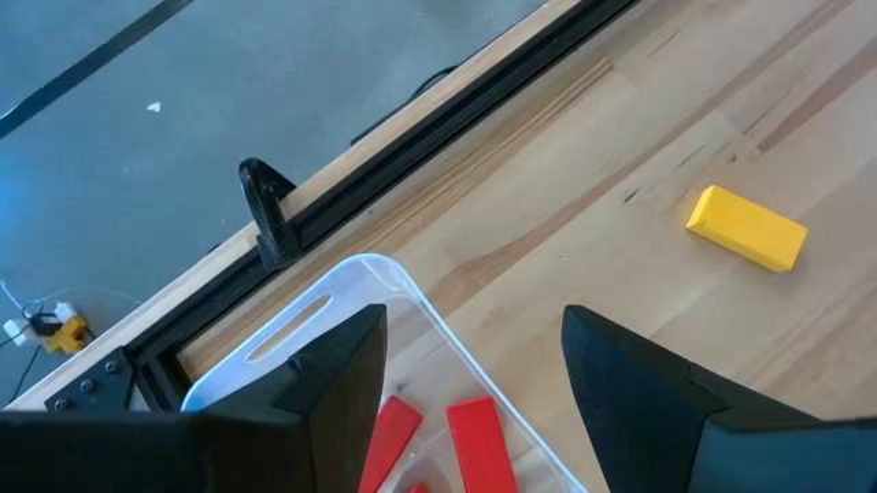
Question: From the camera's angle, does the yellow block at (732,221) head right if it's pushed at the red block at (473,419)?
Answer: no

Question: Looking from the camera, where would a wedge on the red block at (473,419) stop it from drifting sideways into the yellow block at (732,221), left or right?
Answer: right

